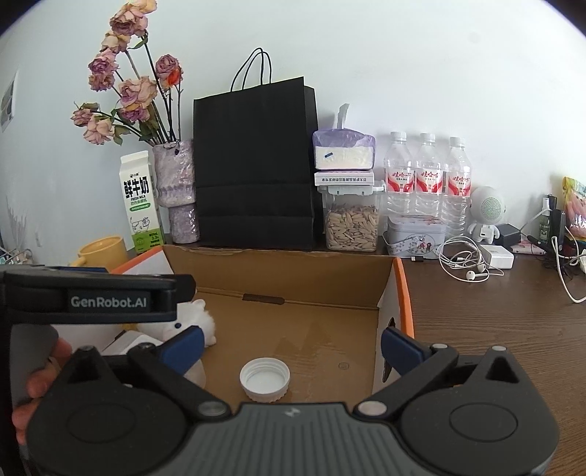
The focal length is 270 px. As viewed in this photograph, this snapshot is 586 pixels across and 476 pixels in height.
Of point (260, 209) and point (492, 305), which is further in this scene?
point (260, 209)

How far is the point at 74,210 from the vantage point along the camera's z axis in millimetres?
848

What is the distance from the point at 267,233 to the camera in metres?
0.53

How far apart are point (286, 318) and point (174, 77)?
431 mm

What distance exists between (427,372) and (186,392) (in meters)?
0.07

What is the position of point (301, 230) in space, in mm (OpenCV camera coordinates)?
(16, -64, 511)

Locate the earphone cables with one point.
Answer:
[464,260]

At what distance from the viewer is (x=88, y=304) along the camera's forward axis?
10.2 cm

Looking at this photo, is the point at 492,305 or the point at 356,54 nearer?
the point at 492,305

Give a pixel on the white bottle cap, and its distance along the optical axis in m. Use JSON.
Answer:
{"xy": [264, 379], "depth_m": 0.211}

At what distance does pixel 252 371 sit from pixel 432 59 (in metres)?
0.65

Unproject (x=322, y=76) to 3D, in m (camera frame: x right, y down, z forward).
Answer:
(0.062, -0.404, 0.482)

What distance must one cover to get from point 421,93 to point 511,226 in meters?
0.35

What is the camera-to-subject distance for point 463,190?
0.45 m

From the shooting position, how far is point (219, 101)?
46.9cm

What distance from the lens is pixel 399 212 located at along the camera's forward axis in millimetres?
503

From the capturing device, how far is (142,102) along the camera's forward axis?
41.4 centimetres

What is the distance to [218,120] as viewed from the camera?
18.92 inches

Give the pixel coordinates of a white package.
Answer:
[132, 342]

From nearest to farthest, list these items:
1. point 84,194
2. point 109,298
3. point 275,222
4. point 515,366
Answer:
1. point 515,366
2. point 109,298
3. point 275,222
4. point 84,194
